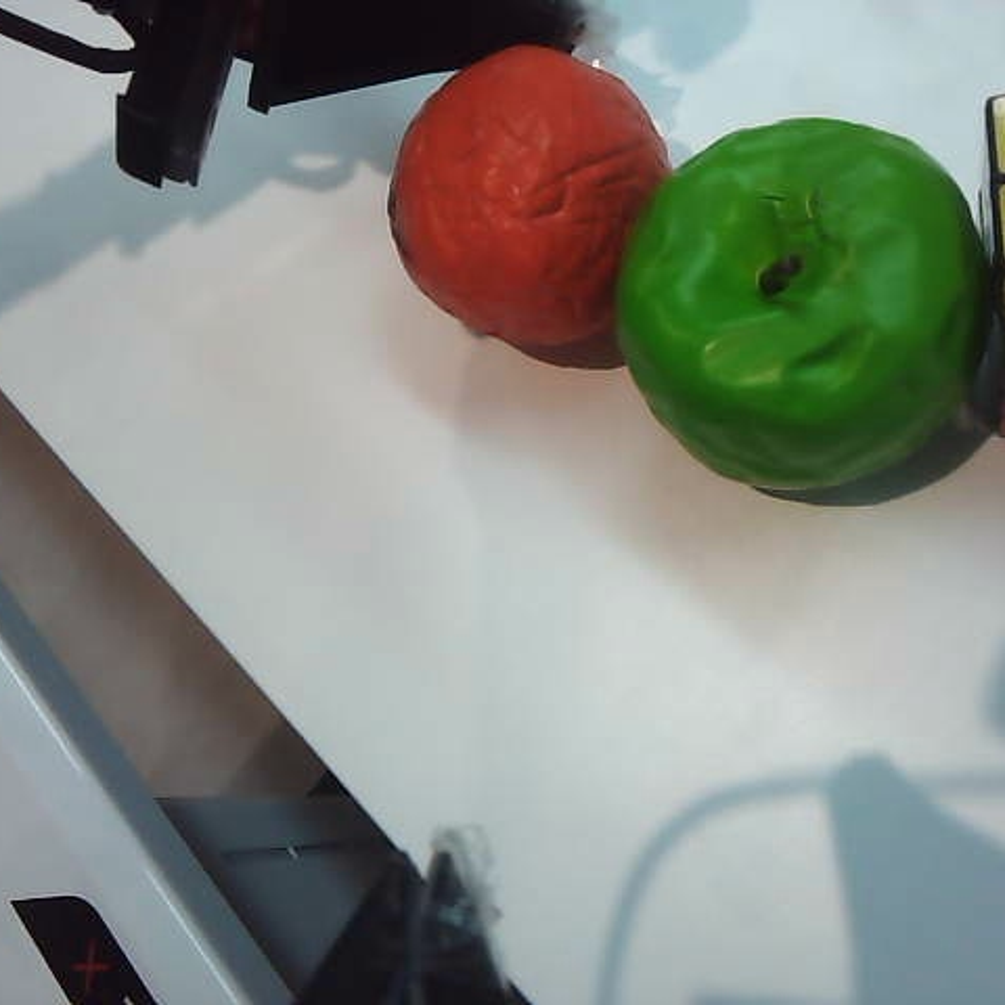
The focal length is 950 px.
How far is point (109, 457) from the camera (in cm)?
35.0
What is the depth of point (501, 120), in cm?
22.0
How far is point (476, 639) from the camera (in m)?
0.277
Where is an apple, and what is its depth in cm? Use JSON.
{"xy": [805, 287], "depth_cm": 18.6}
